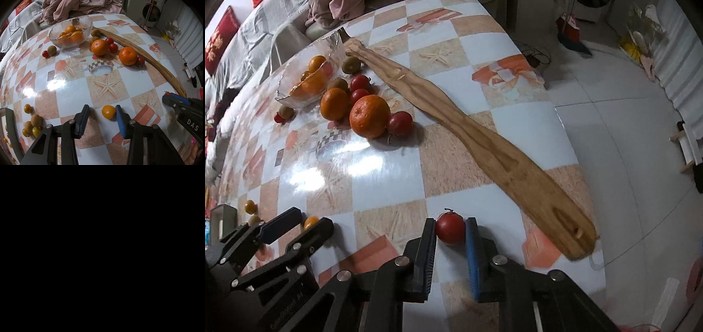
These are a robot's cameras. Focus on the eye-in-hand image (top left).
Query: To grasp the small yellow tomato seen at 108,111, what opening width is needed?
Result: 0.8 in.
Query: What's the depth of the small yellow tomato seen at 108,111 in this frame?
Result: 4.3 in.
